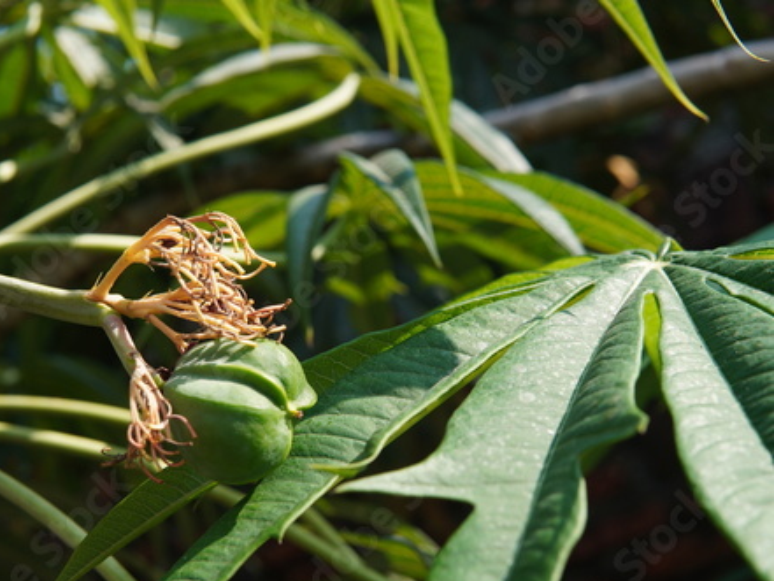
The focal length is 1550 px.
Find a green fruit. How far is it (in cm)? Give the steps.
Pixel: (237, 406)
Endpoints: (215, 478), (260, 339)
Span in pixels = sqrt((260 - 215)^2 + (478 - 339)^2) = 146 px
Actual span: about 2.9 cm
Depth = focal length * actual span / span in pixels = 1550 * 2.9 / 146 = 30.8 cm
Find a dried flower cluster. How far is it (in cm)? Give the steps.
Pixel: (192, 301)
Endpoints: (136, 462), (216, 213)
Span in pixels = sqrt((216 - 136)^2 + (462 - 213)^2) = 262 px
Actual span: about 5.5 cm
Depth = focal length * actual span / span in pixels = 1550 * 5.5 / 262 = 32.5 cm
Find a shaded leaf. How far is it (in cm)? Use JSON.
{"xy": [125, 527], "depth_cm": 31.6}
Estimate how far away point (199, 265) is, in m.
0.33
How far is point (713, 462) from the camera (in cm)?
27.5
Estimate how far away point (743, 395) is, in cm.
30.1
